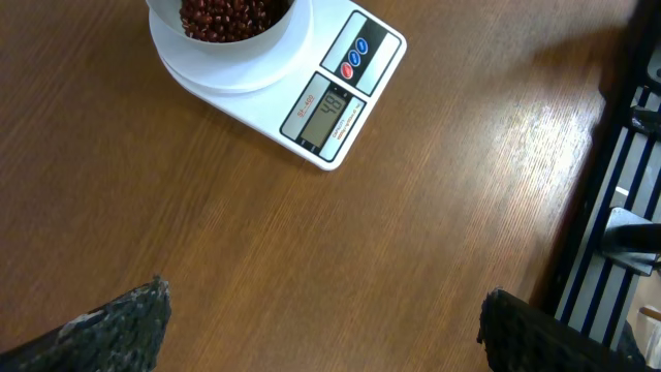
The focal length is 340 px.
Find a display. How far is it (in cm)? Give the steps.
Location: (332, 106)
Edges: (310, 141), (337, 96)
Size in the image = √((337 − 310)² + (141 − 96)²) = 52 px
Physical size ≈ 4.9 cm
Distance = focal length × physical size / size in the image = 340 × 4.9 / 52 = 32.0 cm
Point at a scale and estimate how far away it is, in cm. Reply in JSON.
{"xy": [300, 89], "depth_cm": 30.4}
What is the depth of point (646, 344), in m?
0.305
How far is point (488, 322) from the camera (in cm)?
9.8
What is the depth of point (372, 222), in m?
0.313
